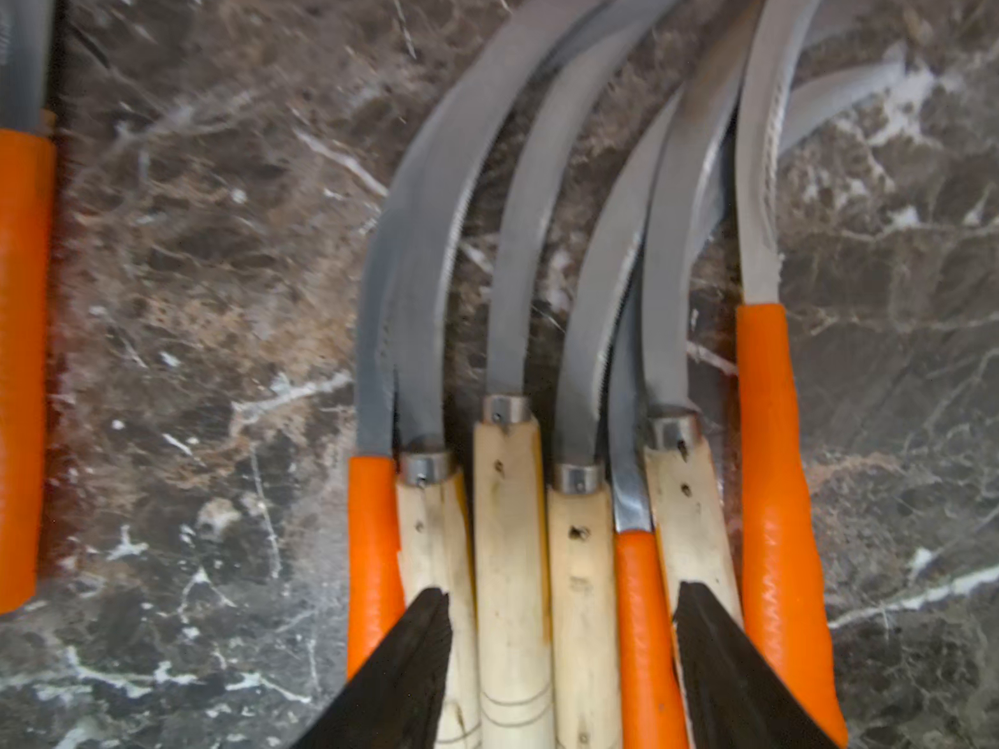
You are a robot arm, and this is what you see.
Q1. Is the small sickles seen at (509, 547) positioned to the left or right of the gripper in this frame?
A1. left

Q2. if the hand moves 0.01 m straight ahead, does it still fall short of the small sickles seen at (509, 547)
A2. yes

